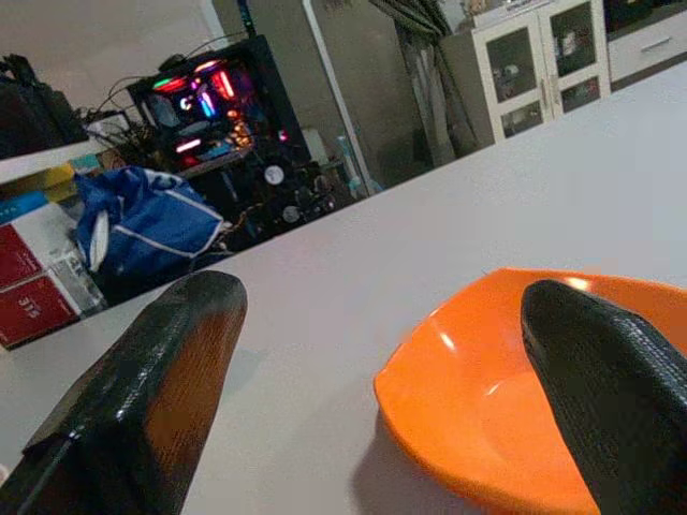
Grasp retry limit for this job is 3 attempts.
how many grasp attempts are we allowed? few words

3 attempts

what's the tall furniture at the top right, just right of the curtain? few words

white cabinet with glass doors

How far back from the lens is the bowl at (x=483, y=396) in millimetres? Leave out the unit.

298

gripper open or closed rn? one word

Open

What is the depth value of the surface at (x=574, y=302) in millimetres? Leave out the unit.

82

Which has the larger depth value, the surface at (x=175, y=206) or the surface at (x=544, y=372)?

surface at (x=175, y=206)

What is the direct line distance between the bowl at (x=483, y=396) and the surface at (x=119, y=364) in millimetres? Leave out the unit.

277

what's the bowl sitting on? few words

a white tabletop

